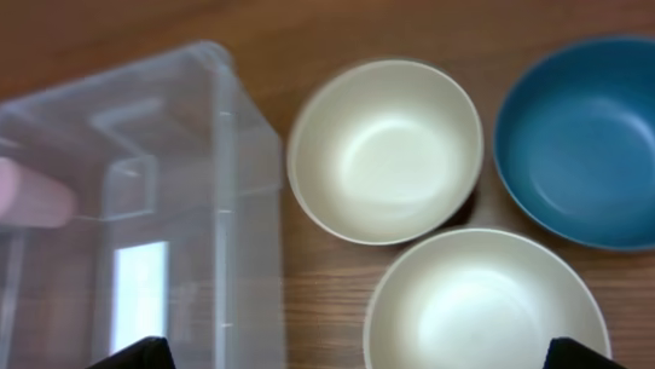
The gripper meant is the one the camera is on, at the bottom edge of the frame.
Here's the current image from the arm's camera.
For the dark blue cup, what's the left/right correction for the gripper in cm?
Right by 23.7cm.
If we only count the gripper's forward direction, how far is the dark blue cup from the fingertips in cm?
27.9cm.
Which side would I find the container at (150,134) on relative to my fingers, left or right?
Left.
how far till the fingertips are even with the container at (150,134)
[cm]
37.9cm.
